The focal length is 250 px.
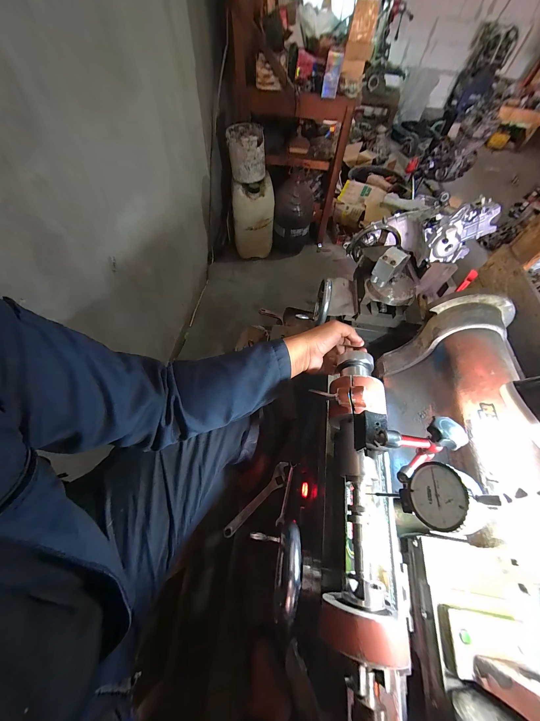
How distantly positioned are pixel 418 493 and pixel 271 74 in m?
1.695

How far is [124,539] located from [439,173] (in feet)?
8.555

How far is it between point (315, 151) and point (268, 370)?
1.690 m

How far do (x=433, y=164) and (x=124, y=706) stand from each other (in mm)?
2869

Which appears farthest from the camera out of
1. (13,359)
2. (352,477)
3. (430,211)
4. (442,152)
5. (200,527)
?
(442,152)

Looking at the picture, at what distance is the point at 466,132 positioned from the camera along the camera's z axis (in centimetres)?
157.5

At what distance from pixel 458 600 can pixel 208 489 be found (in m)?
0.383

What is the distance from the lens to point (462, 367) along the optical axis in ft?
1.274

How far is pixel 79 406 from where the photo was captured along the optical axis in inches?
9.64

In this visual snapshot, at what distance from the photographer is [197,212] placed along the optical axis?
1181 millimetres

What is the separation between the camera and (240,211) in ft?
4.814

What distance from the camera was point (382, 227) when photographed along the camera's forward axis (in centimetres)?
71.4

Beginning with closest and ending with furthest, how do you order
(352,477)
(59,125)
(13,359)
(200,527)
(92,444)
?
(13,359)
(92,444)
(352,477)
(59,125)
(200,527)

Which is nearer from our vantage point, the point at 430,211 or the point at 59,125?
the point at 59,125

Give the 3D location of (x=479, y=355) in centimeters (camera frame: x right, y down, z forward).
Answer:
(31.9, -0.7, 37.5)

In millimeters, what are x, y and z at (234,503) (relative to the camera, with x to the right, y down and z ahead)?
(-115, 463, 797)

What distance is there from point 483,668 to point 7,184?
1.046 m

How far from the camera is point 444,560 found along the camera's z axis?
36.3 centimetres

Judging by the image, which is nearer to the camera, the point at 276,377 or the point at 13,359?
the point at 13,359

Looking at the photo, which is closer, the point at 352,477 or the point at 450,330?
the point at 352,477

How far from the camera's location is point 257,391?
38.5 centimetres

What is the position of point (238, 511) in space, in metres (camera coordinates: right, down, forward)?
(-0.100, 0.487, 0.795)

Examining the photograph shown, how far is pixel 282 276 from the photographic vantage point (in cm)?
173.0
